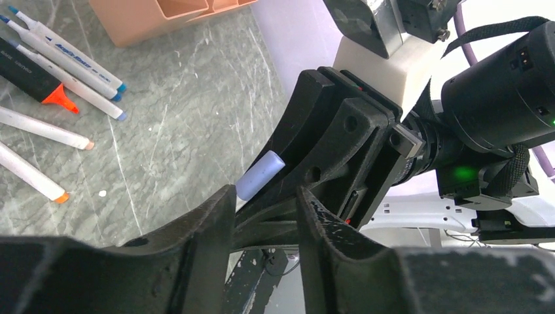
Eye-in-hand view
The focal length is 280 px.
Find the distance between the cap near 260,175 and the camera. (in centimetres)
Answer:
16.3 cm or so.
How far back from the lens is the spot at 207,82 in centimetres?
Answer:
Around 45.7 cm.
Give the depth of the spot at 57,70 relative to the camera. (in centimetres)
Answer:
26.3 cm, roughly.
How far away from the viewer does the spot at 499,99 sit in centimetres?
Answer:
The depth is 15.6 cm.
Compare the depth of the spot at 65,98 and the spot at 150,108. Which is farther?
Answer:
That would be the spot at 150,108.
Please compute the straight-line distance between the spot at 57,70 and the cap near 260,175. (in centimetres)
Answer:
Around 24.0 cm, point to point.
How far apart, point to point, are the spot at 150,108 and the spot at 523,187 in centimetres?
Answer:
They're about 39.6 cm apart.
